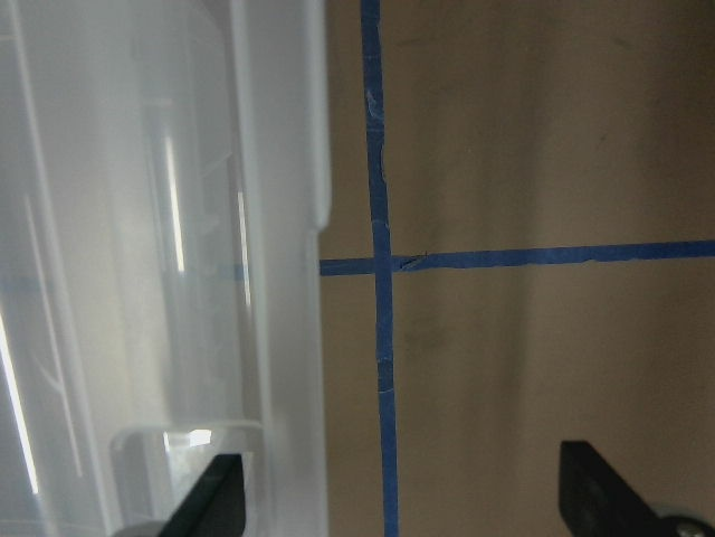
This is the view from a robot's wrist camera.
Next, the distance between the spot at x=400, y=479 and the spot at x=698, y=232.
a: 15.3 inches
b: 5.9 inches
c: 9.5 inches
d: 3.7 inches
c
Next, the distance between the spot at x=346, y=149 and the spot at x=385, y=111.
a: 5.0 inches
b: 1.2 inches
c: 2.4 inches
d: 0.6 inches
b
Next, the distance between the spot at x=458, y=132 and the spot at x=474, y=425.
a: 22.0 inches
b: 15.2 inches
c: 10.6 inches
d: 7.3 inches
d
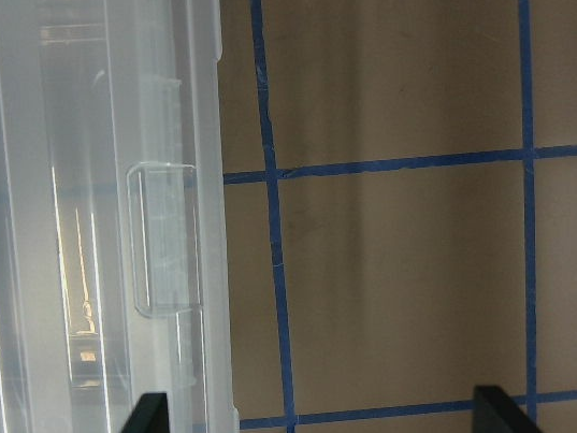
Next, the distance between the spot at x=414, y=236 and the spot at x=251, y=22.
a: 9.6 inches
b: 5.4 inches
a
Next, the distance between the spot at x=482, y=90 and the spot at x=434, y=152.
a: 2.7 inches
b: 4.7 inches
a
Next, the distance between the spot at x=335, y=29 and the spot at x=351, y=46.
0.8 inches
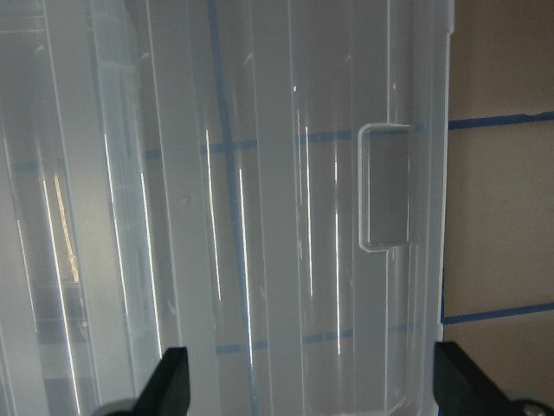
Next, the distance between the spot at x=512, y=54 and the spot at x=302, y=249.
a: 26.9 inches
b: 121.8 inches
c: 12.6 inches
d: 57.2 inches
c
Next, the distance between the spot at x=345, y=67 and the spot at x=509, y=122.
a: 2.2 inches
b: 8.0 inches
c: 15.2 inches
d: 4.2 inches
b
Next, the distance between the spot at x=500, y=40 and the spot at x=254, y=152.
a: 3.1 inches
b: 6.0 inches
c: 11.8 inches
c
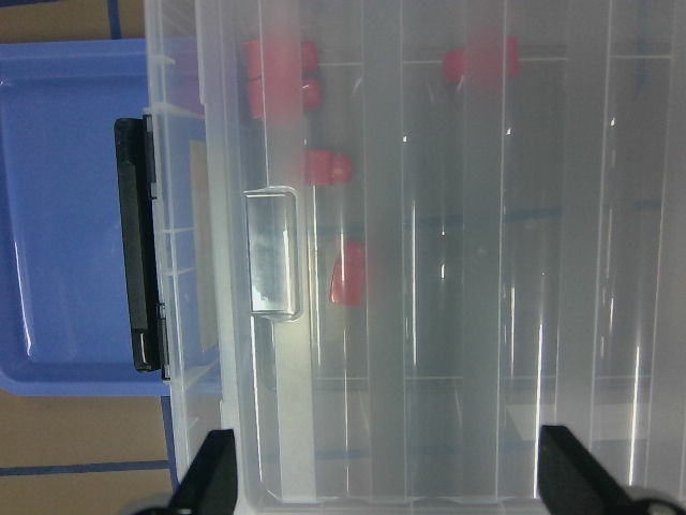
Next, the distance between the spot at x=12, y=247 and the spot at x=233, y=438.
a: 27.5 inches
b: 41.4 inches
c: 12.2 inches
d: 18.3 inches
d
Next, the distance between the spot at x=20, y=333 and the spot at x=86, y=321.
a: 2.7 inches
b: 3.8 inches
a
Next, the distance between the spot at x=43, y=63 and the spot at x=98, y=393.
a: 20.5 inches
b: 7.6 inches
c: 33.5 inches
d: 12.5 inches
d
